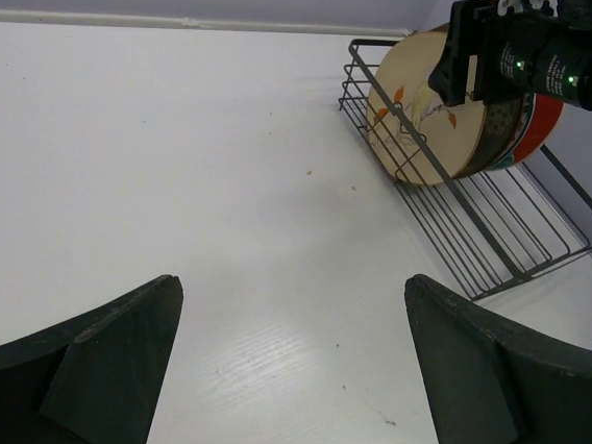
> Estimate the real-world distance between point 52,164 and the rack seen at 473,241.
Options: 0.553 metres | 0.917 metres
0.553 metres
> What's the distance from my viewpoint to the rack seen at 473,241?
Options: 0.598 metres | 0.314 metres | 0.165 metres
0.598 metres
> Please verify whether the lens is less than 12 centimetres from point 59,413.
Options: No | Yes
Yes
